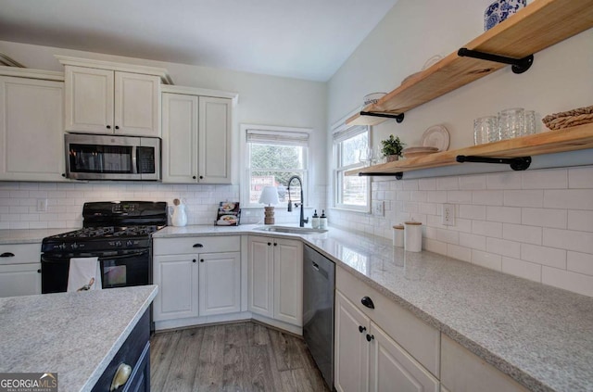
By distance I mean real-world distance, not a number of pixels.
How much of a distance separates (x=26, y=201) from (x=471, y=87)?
3886 mm

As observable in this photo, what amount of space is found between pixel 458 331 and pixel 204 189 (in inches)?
110

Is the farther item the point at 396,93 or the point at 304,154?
the point at 304,154

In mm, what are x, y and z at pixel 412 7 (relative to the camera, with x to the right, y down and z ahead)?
(822, -1330, 1821)

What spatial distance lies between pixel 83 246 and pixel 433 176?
273 cm

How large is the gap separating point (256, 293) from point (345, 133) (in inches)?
75.8

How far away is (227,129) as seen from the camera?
281cm

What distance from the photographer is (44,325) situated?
2.23ft

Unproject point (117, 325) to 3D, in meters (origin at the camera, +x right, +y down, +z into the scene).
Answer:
(-0.49, 0.35, 0.70)

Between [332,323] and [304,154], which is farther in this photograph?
[304,154]

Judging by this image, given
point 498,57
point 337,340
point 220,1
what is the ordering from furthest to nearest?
point 220,1, point 337,340, point 498,57

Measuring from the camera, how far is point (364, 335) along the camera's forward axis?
4.08 feet

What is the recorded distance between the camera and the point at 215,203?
305 centimetres

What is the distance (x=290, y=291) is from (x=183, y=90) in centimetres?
228

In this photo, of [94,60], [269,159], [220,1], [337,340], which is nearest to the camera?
[337,340]

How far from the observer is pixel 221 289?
2508mm

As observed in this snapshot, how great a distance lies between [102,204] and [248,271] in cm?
169

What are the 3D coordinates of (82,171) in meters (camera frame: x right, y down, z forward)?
(-2.01, -0.23, 2.42)

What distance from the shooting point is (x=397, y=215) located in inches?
77.7

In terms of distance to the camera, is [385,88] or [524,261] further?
[385,88]

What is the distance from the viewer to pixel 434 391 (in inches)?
32.3

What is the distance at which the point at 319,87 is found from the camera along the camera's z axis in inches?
133

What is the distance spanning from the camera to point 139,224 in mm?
2742
